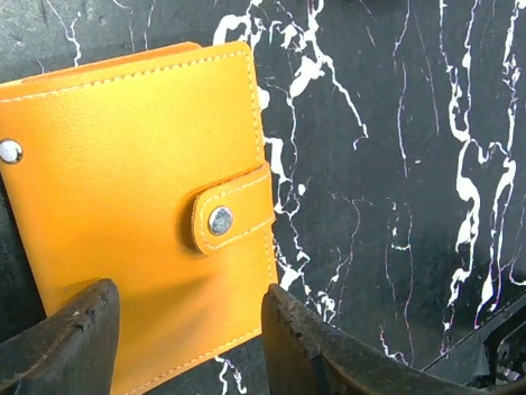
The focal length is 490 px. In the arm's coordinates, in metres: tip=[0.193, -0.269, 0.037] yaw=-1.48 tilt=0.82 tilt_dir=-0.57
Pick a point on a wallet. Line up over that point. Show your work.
Wallet: at (125, 135)
Where the gripper would land: (173, 284)
Error right in the image ≈ -0.016 m
Error up in the image ≈ 0.048 m
Image right, in the arm's axes = (cos(yaw), sin(yaw)) = (cos(-1.48), sin(-1.48)) = (0.091, -0.996)
Image up, in the arm's axes = (-sin(yaw), cos(yaw)) = (0.996, 0.091)
Move = error right · image right + error up · image up = -0.016 · (0.091, -0.996) + 0.048 · (0.996, 0.091) = (0.046, 0.020) m
Goal = tip + move = (0.193, -0.269) + (0.046, 0.020) = (0.239, -0.249) m
Length of the move = √(0.046² + 0.020²) = 0.050 m
Already lined up (within 0.02 m)? 0.050 ≥ 0.02, so no
